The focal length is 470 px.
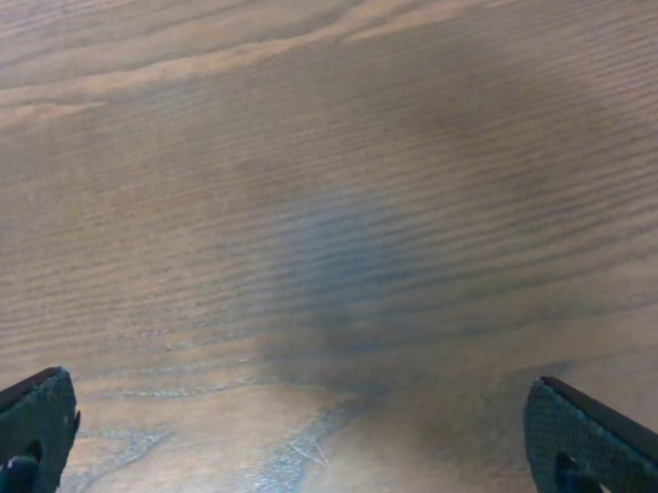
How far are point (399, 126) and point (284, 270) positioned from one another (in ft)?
0.294

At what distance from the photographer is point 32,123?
25.4 centimetres

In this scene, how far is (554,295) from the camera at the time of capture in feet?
0.631

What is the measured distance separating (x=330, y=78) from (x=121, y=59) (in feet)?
0.416

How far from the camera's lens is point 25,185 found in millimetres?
239

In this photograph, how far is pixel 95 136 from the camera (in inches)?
9.67

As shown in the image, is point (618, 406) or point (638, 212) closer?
point (618, 406)

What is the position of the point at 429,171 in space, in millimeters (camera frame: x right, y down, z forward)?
(46, -35, 218)

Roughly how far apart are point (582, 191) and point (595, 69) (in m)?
0.067

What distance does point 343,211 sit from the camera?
21.5 cm

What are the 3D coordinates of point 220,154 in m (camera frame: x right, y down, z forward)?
(-0.056, -0.047, 0.233)

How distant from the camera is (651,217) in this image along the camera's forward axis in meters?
0.200

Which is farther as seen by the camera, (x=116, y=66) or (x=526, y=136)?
(x=116, y=66)

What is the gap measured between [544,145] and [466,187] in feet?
0.134

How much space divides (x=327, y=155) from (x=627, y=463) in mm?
179

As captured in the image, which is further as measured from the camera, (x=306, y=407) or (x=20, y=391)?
(x=306, y=407)

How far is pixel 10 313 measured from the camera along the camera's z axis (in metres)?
0.213

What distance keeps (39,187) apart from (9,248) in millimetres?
36

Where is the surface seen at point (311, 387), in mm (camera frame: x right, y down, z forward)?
(-7, 57, 189)

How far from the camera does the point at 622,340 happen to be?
18.4 cm

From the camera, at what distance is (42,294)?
21.5 cm

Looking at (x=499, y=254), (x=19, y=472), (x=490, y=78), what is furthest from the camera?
(x=490, y=78)

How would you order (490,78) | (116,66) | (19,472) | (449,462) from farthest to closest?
(116,66) > (490,78) > (449,462) > (19,472)
